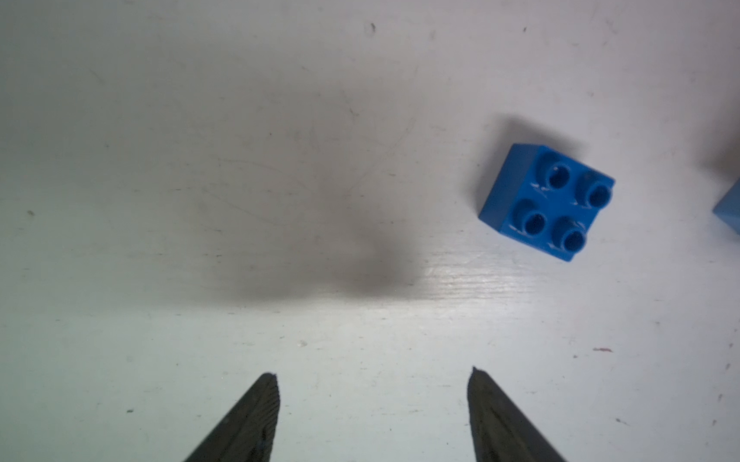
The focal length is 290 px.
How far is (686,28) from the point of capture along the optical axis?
9.9 cm

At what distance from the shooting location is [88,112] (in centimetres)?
10.5

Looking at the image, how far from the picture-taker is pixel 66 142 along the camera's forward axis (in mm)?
108

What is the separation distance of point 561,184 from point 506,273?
0.044 meters

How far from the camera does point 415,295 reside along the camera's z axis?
0.425 ft

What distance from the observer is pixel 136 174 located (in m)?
0.112

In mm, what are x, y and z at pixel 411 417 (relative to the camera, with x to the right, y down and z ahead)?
(21, 88, 149)

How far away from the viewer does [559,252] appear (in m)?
0.105

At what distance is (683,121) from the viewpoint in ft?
0.355

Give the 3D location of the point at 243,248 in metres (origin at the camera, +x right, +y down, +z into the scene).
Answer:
(-0.052, 0.007, 0.121)

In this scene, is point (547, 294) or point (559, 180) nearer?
point (559, 180)

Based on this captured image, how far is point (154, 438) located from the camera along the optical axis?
0.149 m

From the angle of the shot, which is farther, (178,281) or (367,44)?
(178,281)

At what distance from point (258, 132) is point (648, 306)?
0.185 meters

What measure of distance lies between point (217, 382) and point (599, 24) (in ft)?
0.681

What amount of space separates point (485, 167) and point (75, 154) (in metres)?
0.155

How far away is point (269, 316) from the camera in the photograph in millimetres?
131

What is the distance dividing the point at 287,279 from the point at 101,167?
0.079m

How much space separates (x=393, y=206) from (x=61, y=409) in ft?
0.592

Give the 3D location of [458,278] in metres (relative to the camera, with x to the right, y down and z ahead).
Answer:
(0.039, 0.019, 0.127)

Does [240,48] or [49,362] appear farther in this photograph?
[49,362]
